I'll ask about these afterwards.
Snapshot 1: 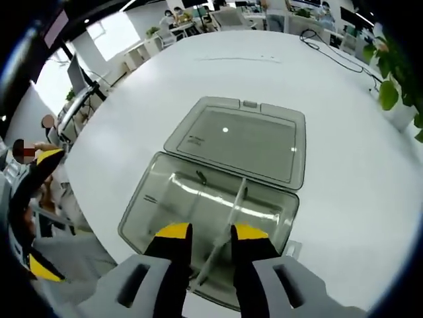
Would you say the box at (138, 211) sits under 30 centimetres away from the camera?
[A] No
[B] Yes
B
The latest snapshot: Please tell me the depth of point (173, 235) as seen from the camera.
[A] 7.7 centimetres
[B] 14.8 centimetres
A
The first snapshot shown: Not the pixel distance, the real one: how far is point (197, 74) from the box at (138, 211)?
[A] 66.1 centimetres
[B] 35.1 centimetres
B
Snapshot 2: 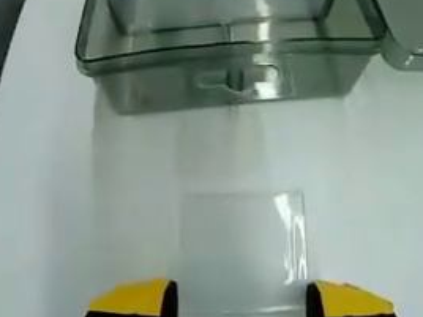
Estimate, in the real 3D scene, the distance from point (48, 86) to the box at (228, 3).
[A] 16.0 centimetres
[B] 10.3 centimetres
B
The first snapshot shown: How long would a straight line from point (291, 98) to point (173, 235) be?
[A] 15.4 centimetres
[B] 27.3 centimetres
B
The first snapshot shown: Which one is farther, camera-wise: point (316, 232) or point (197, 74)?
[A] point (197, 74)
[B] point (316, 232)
A
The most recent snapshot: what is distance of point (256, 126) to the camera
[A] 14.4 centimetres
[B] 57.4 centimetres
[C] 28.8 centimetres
A
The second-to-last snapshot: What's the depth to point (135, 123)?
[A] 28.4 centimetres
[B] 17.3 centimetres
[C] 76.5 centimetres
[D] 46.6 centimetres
A
